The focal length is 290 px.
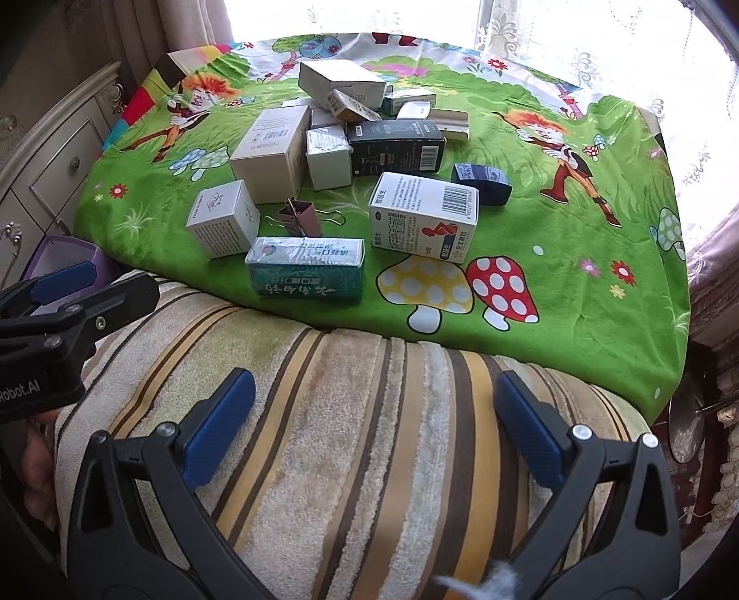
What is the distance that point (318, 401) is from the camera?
0.349 ft

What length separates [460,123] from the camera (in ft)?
0.962

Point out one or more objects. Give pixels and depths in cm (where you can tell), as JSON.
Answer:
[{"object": "pink binder clip", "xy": [303, 216], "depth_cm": 18.4}, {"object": "white medicine box", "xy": [423, 217], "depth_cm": 16.8}, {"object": "dark blue box", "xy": [481, 183]}, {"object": "white cube box", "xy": [223, 224], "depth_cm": 17.2}, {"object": "striped towel", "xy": [347, 439], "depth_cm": 9.3}, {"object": "black box", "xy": [396, 147], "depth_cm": 22.1}]

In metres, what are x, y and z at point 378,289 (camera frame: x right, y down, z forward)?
(0.003, 0.002, 0.185)

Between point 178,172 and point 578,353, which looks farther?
point 178,172

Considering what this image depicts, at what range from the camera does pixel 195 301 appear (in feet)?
0.551

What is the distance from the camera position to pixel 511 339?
0.152m

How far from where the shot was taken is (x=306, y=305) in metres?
0.176

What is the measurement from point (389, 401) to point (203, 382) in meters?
0.083

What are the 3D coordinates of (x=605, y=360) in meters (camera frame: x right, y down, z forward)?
(0.164, 0.052, 0.146)

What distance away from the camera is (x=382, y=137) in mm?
215

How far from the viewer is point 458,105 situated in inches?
13.71

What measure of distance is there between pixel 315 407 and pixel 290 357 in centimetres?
3.2

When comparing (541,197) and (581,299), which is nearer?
(581,299)

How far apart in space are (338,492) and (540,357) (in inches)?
5.47

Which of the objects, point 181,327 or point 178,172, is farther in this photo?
point 178,172

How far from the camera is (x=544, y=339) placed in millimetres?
155
